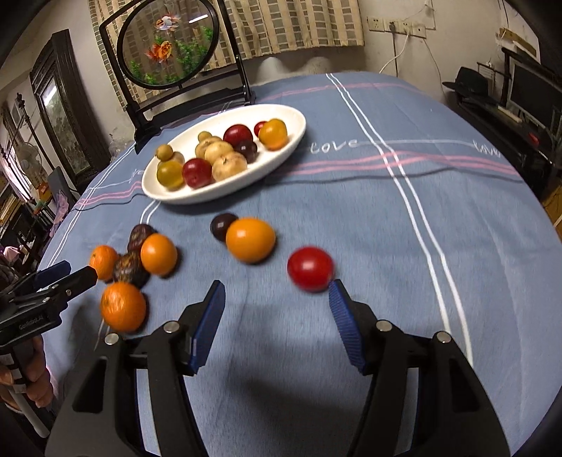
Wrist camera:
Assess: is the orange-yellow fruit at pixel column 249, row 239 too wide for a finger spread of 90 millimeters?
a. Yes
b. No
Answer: b
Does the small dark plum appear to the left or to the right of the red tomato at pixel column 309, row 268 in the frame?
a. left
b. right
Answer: a
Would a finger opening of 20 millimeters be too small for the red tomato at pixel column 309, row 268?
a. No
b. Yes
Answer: b
